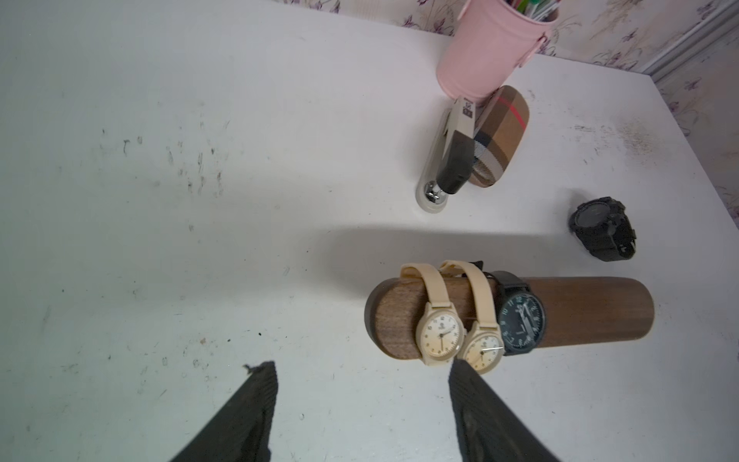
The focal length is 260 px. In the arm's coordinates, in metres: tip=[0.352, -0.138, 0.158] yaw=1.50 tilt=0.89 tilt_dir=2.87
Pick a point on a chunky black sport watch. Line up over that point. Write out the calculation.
Chunky black sport watch: at (599, 223)
Going straight down, the gripper lands at: (327, 356)
Error right in the picture: about 0.313 m
Error up in the picture: about 0.132 m
Picture right, in the arm's axes = (cos(yaw), sin(yaw)) = (cos(1.50), sin(1.50)) = (0.071, 0.997)
Picture up, in the arm's axes = (-sin(yaw), cos(yaw)) = (-0.997, 0.071)
Move = error right * picture right + error up * picture up = 0.313 * (0.071, 0.997) + 0.132 * (-0.997, 0.071) = (-0.109, 0.321) m
Target = tip + move = (0.352, -0.138) + (-0.109, 0.321) = (0.243, 0.183) m
Distance to move = sqrt((-0.109)^2 + 0.321^2) = 0.339 m
Lined up before moving (within 0.02 m)? 0.339 >= 0.02, so no
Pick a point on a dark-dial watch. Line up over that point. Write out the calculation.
Dark-dial watch: at (519, 307)
Going straight down, the gripper lands at: (327, 356)
Error right in the picture: about 0.124 m
Error up in the picture: about 0.031 m
Picture right, in the arm's axes = (cos(yaw), sin(yaw)) = (cos(1.50), sin(1.50)) = (0.071, 0.997)
Picture up, in the arm's axes = (-sin(yaw), cos(yaw)) = (-0.997, 0.071)
Move = error right * picture right + error up * picture up = 0.124 * (0.071, 0.997) + 0.031 * (-0.997, 0.071) = (-0.022, 0.126) m
Target = tip + move = (0.352, -0.138) + (-0.022, 0.126) = (0.330, -0.012) m
Distance to move = sqrt((-0.022)^2 + 0.126^2) = 0.128 m
Lined up before moving (within 0.02 m)? 0.128 >= 0.02, so no
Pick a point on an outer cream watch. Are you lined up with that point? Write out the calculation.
Outer cream watch: at (440, 331)
Going straight down, the gripper lands at: (327, 356)
Error right in the picture: about 0.062 m
Error up in the picture: about 0.016 m
Picture right, in the arm's axes = (cos(yaw), sin(yaw)) = (cos(1.50), sin(1.50)) = (0.071, 0.997)
Picture up, in the arm's axes = (-sin(yaw), cos(yaw)) = (-0.997, 0.071)
Move = error right * picture right + error up * picture up = 0.062 * (0.071, 0.997) + 0.016 * (-0.997, 0.071) = (-0.012, 0.063) m
Target = tip + move = (0.352, -0.138) + (-0.012, 0.063) = (0.340, -0.075) m
Distance to move = sqrt((-0.012)^2 + 0.063^2) = 0.064 m
Lined up (within 0.02 m)? 0.064 >= 0.02, so no
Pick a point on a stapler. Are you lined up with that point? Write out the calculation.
Stapler: at (447, 170)
Going straight down, the gripper lands at: (327, 356)
Error right in the picture: about 0.104 m
Error up in the picture: about 0.156 m
Picture right, in the arm's axes = (cos(yaw), sin(yaw)) = (cos(1.50), sin(1.50)) = (0.071, 0.997)
Picture up, in the arm's axes = (-sin(yaw), cos(yaw)) = (-0.997, 0.071)
Move = error right * picture right + error up * picture up = 0.104 * (0.071, 0.997) + 0.156 * (-0.997, 0.071) = (-0.148, 0.115) m
Target = tip + move = (0.352, -0.138) + (-0.148, 0.115) = (0.204, -0.023) m
Distance to move = sqrt((-0.148)^2 + 0.115^2) = 0.187 m
Lined up (within 0.02 m)? 0.187 >= 0.02, so no
